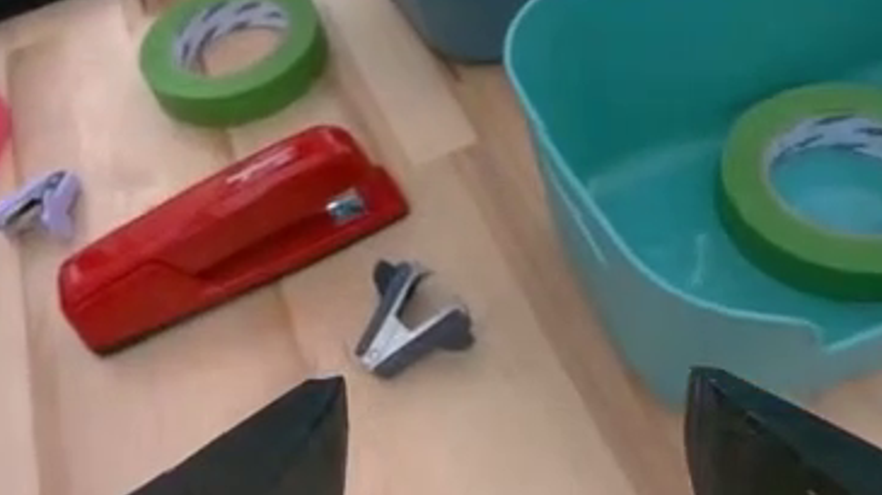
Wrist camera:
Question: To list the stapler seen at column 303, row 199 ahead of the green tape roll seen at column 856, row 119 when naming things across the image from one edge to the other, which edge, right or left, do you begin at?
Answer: Left

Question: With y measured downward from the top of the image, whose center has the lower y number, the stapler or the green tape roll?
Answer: The green tape roll

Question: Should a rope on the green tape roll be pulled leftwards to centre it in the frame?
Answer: Yes

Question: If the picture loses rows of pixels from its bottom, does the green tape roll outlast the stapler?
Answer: Yes

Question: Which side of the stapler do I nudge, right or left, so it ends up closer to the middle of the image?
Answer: Left

